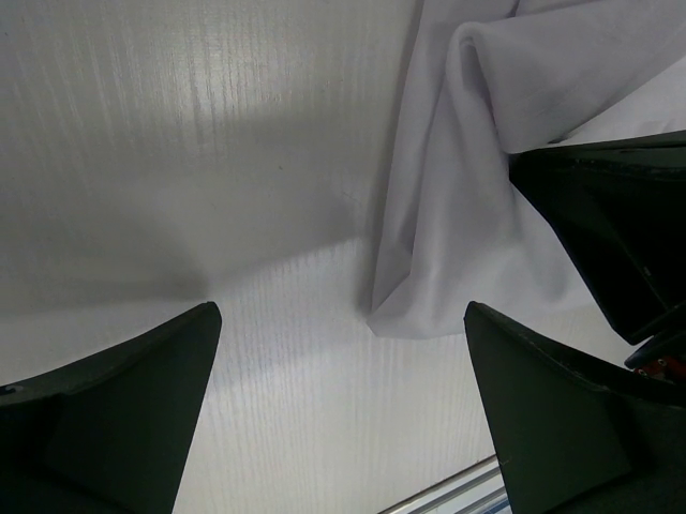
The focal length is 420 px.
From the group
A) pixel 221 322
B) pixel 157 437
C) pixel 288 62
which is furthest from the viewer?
pixel 221 322

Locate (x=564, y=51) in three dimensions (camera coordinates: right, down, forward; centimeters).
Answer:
(8.7, -7.9, 16.1)

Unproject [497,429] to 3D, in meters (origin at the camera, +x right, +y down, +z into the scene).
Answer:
(0.046, 0.048, 0.122)

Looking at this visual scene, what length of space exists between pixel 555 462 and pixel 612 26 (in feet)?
0.55

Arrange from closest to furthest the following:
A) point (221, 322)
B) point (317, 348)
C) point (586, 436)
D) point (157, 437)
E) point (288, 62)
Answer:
1. point (586, 436)
2. point (157, 437)
3. point (288, 62)
4. point (221, 322)
5. point (317, 348)

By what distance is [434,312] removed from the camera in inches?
7.32

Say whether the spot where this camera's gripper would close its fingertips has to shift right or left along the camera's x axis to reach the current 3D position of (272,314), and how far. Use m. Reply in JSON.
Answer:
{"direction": "left", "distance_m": 0.024}

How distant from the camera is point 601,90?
0.17 m

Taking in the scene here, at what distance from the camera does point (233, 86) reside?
0.13m

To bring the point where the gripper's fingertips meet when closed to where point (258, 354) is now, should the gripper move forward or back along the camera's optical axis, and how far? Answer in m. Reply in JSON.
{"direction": "forward", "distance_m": 0.030}

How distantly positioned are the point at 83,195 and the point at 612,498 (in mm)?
147

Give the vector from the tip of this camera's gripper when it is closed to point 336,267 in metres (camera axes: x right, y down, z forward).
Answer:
(0.002, -0.015, 0.028)

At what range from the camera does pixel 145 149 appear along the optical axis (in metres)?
0.13

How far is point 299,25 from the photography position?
136 mm

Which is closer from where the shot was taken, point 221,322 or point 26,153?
point 26,153

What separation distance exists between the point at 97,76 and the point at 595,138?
19.2 centimetres

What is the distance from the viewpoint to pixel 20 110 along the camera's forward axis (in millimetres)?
115

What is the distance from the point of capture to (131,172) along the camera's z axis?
0.433 feet

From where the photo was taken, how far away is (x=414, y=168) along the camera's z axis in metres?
0.17

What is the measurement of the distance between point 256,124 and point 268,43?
2.5 cm

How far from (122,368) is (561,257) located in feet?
0.68

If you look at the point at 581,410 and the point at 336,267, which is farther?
the point at 336,267

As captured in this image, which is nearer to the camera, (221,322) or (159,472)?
(159,472)

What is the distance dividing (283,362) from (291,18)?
130 mm

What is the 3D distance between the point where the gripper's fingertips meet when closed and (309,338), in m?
0.04

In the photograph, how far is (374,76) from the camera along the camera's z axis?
0.500ft

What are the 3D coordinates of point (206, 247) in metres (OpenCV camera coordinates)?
(-0.045, -0.005, 0.151)
